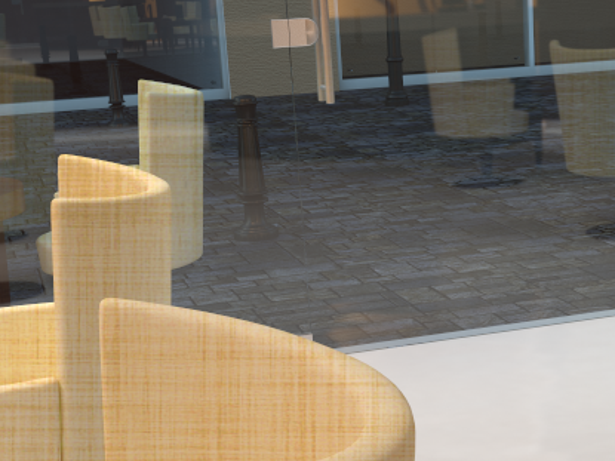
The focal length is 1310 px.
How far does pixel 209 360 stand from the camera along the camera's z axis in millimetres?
1565

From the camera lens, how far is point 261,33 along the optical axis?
471 centimetres

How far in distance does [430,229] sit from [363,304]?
383 mm

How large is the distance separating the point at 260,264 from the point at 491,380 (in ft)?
3.13

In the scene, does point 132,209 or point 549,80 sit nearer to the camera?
point 132,209

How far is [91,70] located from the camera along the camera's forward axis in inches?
181

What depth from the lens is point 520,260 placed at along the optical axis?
5.10 metres

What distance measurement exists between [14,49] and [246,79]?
778mm

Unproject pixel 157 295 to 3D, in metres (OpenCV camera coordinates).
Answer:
(-0.30, 0.13, 2.71)

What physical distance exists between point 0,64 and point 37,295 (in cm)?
79

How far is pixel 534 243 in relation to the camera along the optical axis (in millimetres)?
5099

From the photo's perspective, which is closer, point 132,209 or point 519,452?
point 132,209

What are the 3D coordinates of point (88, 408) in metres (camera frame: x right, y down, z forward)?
(-0.42, 0.34, 2.57)

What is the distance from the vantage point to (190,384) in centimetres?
158

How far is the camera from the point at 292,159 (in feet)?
15.8

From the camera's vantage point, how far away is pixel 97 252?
2.51 m

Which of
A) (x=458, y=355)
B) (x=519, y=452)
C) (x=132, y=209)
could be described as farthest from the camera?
(x=458, y=355)

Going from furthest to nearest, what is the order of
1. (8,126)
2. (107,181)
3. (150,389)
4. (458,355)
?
(458,355) > (8,126) > (107,181) > (150,389)

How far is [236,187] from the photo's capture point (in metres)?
4.78

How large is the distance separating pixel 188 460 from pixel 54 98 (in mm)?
3155

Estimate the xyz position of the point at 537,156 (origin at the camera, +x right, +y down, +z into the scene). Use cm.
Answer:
(88, -29, 504)

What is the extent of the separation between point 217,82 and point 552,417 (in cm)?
166

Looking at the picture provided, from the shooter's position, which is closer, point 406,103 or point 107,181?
point 107,181
